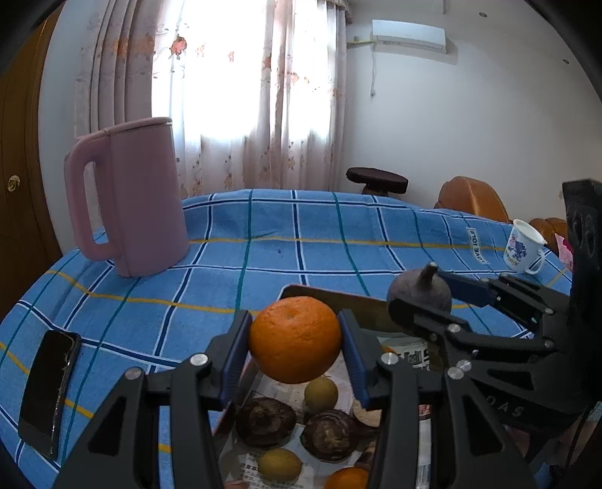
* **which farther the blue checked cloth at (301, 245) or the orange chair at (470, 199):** The orange chair.
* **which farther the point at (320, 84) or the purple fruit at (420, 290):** The point at (320, 84).
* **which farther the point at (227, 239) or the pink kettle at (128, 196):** The point at (227, 239).
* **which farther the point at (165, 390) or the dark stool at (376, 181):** The dark stool at (376, 181).
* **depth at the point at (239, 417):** 123 mm.
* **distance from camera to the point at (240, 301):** 251 mm.
